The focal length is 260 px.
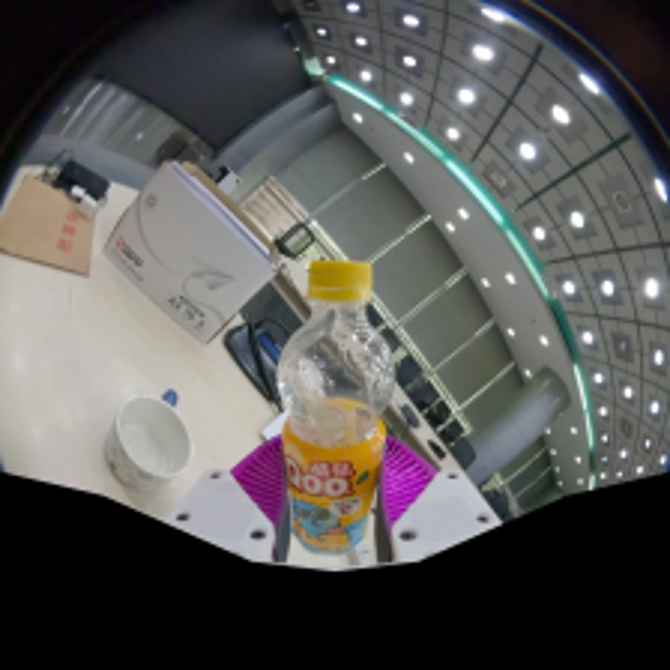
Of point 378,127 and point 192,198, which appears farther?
point 378,127

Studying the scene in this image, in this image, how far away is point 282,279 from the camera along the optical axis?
170.0 centimetres

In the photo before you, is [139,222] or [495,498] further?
[495,498]

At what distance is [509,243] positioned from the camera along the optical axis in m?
2.775

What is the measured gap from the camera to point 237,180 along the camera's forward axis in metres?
3.441

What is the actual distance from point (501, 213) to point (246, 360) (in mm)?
3501

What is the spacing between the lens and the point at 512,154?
1.511 meters

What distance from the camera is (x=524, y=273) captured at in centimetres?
289.9

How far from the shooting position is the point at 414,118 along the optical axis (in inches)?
95.63

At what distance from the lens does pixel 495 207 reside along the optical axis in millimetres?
2635

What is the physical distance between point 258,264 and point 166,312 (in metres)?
0.218

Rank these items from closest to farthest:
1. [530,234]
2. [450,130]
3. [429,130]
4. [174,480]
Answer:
[174,480] < [450,130] < [530,234] < [429,130]

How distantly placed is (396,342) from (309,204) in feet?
10.828

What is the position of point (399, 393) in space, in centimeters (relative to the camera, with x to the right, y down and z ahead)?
(57.3, 52.9, 225.9)

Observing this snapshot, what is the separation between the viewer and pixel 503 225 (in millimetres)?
2725

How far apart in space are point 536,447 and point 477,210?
278.81 inches

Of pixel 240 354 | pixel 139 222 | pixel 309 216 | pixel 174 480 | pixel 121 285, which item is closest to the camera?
pixel 174 480

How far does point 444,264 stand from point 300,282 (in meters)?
4.150

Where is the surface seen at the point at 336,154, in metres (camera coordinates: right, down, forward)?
(0.024, -3.757, 4.508)

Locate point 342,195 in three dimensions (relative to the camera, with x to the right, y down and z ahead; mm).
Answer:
(144, -2786, 4753)

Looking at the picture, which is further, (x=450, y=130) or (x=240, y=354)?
(x=450, y=130)

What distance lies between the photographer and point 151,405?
229mm

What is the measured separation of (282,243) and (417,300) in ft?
9.577
